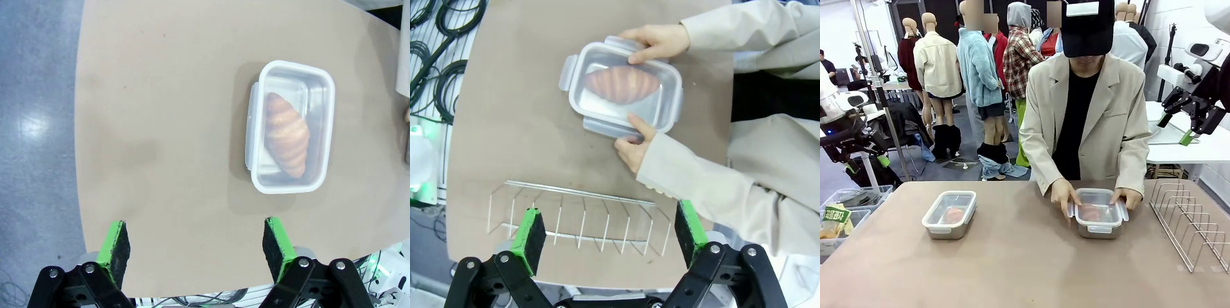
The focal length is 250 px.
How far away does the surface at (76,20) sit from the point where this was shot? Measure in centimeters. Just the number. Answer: 107.3
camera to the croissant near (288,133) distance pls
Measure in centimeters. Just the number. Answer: 41.5
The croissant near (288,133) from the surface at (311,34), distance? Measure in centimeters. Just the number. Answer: 19.1
